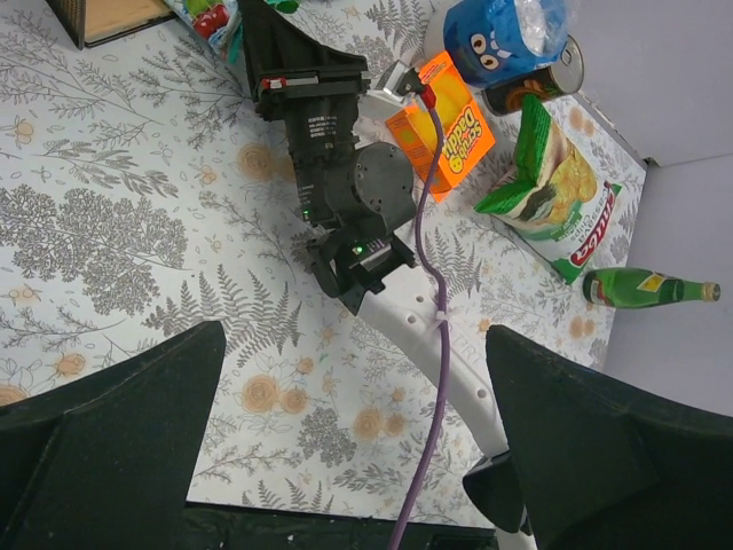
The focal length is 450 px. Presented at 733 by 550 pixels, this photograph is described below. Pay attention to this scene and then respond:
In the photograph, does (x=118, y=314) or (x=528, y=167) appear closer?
(x=118, y=314)

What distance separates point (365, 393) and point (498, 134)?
16.28 inches

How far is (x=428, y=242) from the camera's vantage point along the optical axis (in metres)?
0.584

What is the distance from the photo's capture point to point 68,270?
0.372 m

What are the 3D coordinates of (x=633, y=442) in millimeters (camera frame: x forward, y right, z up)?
(70, 44, -26)

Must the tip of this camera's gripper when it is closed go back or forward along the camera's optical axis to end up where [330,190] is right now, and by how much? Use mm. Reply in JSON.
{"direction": "forward", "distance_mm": 221}

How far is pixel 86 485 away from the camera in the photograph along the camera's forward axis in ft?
0.247

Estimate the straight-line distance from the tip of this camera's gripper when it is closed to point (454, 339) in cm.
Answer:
25.8

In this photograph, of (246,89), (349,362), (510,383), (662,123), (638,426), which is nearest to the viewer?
(638,426)

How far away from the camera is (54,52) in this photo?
36.1 centimetres

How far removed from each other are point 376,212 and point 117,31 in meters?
0.273

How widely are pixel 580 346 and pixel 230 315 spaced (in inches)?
24.46

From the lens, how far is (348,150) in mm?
399

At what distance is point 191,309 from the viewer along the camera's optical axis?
427 mm

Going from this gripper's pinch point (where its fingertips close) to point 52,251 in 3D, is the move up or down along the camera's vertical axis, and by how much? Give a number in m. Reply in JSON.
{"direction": "up", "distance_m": 0.041}

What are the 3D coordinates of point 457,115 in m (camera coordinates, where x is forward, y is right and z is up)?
(0.551, 0.123, 0.202)

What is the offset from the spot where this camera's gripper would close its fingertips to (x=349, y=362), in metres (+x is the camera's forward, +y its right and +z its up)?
(0.376, -0.008, -0.079)

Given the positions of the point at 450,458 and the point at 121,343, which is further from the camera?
the point at 450,458

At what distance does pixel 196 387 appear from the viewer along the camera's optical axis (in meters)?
0.125

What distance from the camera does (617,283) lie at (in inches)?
28.64

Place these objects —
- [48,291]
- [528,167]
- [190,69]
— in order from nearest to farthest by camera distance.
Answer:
1. [48,291]
2. [190,69]
3. [528,167]

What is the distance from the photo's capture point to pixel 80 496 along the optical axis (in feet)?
0.242

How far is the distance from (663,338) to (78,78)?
3.094 ft

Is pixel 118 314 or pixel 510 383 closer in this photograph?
pixel 510 383

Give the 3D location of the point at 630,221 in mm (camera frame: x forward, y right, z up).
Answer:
(865, 530, 112)

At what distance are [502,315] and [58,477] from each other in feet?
2.143

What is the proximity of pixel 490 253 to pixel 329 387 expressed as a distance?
1.013 ft
